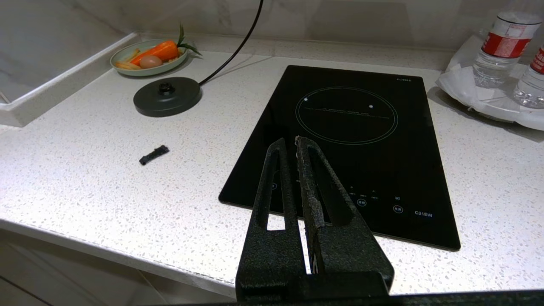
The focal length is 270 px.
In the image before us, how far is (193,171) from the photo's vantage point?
43.6cm

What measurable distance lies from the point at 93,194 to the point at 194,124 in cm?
20.5

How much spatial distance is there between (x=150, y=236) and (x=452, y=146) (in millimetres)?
484

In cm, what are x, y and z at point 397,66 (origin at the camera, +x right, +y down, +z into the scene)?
(30.0, -20.9, 65.0)

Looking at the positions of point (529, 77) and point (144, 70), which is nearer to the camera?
point (529, 77)

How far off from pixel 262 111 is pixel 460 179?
1.164ft

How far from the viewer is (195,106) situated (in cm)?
57.4

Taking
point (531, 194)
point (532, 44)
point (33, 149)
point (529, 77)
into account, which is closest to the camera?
point (531, 194)

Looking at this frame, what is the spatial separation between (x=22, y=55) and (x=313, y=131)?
1.930 feet

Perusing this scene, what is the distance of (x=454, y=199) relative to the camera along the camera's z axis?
1.227 feet

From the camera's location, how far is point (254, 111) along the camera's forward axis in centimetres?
55.0

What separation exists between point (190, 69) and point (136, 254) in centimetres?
50.0

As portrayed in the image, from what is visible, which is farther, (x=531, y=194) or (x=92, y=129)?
(x=92, y=129)

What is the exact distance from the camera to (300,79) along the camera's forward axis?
62.7 cm

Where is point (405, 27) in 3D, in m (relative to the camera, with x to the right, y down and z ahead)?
(0.303, -0.288, 0.617)

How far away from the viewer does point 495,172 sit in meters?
0.407

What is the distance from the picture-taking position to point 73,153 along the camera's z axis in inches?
18.90

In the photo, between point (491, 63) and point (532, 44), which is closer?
point (491, 63)

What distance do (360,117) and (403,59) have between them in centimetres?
25.4

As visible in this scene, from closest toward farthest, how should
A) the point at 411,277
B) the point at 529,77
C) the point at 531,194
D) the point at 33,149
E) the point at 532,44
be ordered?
the point at 411,277 → the point at 531,194 → the point at 529,77 → the point at 33,149 → the point at 532,44

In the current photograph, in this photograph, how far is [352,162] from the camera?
1.401ft

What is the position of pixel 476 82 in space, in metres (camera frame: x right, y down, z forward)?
(0.387, -0.136, 0.511)

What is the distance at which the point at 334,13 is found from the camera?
2.096ft
